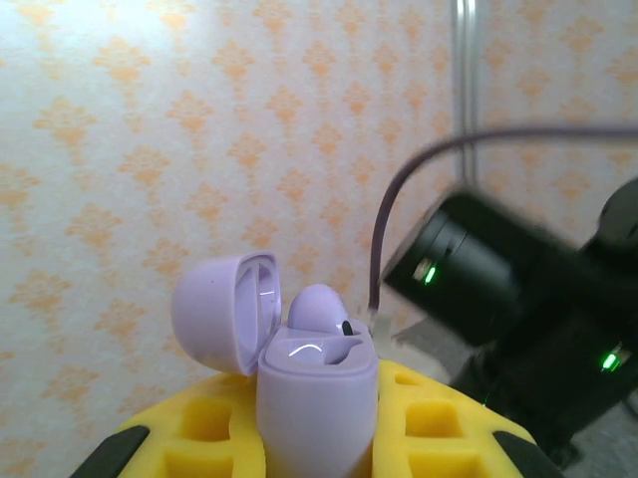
The photo places the point at [79, 388] at a depth of 48.9 cm.
Looking through the camera, the point at [301, 101] is about 60.2 cm away.
The depth of the point at [470, 86] is 77.5 cm.
Looking through the camera, the point at [230, 19] is about 52.1 cm away.
